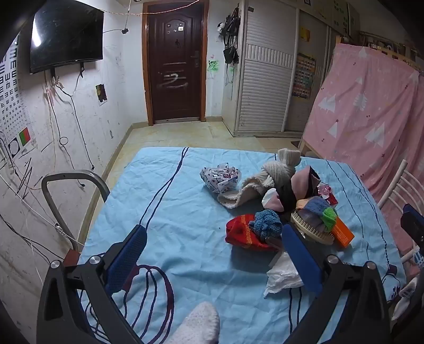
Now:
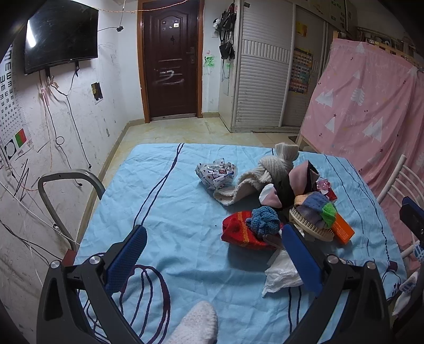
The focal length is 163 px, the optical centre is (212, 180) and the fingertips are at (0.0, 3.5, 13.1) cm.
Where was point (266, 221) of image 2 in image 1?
[269, 224]
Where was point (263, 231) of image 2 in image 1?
[266, 234]
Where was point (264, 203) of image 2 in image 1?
[267, 207]
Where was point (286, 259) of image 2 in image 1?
[287, 261]
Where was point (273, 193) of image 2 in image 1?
[275, 197]
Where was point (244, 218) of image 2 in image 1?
[247, 221]
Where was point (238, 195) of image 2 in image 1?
[242, 198]
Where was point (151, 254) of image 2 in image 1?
[156, 255]
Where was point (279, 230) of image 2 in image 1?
[280, 232]
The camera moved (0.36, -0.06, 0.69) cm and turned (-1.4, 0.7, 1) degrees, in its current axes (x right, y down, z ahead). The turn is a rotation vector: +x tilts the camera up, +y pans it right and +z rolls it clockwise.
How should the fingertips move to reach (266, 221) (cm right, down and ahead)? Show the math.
Match in image 1: (269, 224)
Lens distortion: small
Corrected for the turn = (269, 224) rotated by (1.4, -0.7, -1) degrees = (267, 219)
Parallax in y = 219 − 221 = -2 px, too small to triangulate
Depth ≈ 15.8 cm
Right of the camera ≈ 5.5 cm
Down from the camera ≈ 4.2 cm
Offset = (right, down, depth) − fingertips = (5.5, 4.2, 15.8) − (0.0, 3.5, 13.1) = (5.5, 0.7, 2.7) cm
If I closed now, would that point be between the fingertips? no
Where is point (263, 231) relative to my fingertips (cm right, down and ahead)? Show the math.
Match in image 1: (266, 234)
Lens distortion: small
Corrected for the turn = (266, 234) rotated by (1.4, -0.7, -1) degrees = (264, 228)
Parallax in y = 228 − 231 = -3 px, too small to triangulate
Depth ≈ 15.7 cm
Right of the camera ≈ 5.2 cm
Down from the camera ≈ 5.3 cm
Offset = (right, down, depth) − fingertips = (5.2, 5.3, 15.7) − (0.0, 3.5, 13.1) = (5.2, 1.8, 2.6) cm
If I closed now, would that point be between the fingertips? no
